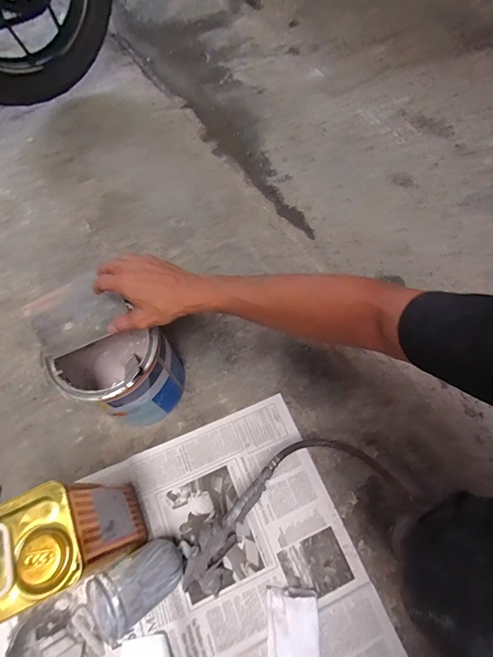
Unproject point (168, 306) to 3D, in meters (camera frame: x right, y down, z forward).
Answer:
(-0.092, -0.026, 0.412)

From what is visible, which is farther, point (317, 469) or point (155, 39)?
point (155, 39)

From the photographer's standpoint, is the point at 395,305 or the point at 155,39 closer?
the point at 395,305

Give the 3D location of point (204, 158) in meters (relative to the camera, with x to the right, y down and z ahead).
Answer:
(-0.116, -0.467, 0.956)

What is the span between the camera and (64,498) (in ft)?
1.25

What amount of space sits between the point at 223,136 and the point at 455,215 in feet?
2.23

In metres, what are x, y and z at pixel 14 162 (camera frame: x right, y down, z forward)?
(-0.637, -0.455, 0.955)

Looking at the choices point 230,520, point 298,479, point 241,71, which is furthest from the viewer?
point 241,71

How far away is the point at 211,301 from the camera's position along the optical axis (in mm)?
399

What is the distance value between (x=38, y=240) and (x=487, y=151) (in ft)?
3.87

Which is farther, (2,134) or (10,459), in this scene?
(2,134)

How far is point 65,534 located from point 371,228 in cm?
84.7

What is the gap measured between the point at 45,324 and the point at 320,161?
2.679 ft

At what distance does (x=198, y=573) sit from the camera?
48.7 cm

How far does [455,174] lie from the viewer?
0.92 metres

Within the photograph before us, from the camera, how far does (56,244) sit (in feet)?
2.72

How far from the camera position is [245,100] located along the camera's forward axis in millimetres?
1108

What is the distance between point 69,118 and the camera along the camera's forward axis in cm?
102.5

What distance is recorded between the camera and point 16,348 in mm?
731

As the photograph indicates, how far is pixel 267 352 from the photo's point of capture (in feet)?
2.30

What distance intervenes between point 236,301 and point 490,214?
2.642 feet

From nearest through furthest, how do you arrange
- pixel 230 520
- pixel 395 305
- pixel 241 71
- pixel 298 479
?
pixel 395 305, pixel 230 520, pixel 298 479, pixel 241 71

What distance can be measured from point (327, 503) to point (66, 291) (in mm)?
547
